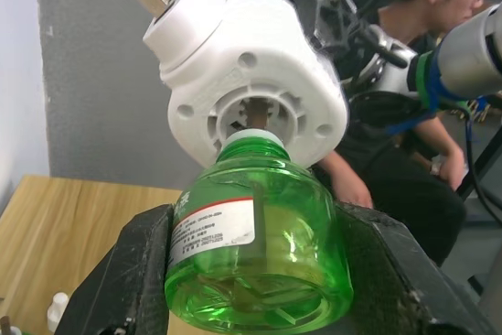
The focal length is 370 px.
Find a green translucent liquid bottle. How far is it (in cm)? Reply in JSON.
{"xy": [258, 264], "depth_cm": 7.1}
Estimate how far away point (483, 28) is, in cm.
27.3
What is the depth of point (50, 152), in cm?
73.0
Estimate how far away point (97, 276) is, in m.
0.067
